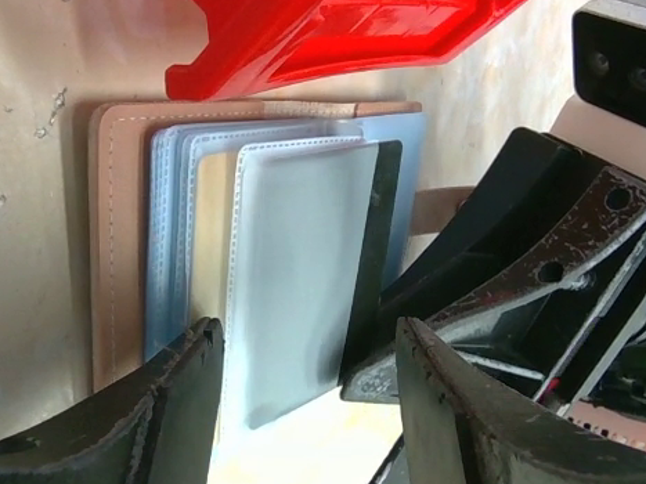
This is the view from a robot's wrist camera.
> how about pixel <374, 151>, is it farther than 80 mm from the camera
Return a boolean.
True
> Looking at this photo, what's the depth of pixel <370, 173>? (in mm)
196 mm.
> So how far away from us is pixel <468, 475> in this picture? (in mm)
82 mm.
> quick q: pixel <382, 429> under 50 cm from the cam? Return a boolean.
True
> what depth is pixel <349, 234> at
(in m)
0.189 m.
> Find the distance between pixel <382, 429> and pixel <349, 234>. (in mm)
158 mm.
